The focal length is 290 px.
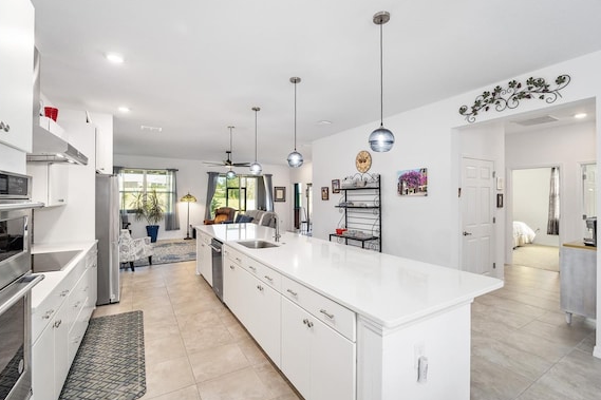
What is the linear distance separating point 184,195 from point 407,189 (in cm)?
761

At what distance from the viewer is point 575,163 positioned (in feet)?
16.9

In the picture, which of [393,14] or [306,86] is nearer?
[393,14]

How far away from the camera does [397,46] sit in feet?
8.19

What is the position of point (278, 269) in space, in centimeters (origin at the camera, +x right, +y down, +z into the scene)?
(-16, 50, 205)

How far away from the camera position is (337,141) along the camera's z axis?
5935 mm

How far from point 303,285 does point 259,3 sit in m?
1.90

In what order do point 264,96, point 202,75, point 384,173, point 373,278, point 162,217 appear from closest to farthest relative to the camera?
1. point 373,278
2. point 202,75
3. point 264,96
4. point 384,173
5. point 162,217

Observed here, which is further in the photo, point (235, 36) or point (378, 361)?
point (235, 36)

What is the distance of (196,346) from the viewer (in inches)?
105

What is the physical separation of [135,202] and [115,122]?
4.55 meters

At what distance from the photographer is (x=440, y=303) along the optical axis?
1.39 meters

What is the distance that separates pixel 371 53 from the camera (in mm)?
2612

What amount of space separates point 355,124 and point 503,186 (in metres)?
2.84

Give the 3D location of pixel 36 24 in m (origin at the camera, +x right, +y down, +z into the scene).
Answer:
(-1.97, -1.31, 2.17)

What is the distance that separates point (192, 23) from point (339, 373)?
2.54m

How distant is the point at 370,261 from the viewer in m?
2.26

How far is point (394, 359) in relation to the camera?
4.25 feet

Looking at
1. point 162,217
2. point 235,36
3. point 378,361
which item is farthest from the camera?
point 162,217

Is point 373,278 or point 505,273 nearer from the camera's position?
point 373,278

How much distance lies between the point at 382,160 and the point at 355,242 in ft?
5.36

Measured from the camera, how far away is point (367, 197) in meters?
5.23

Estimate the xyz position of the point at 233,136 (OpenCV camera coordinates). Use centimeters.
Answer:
(-141, -135, 612)
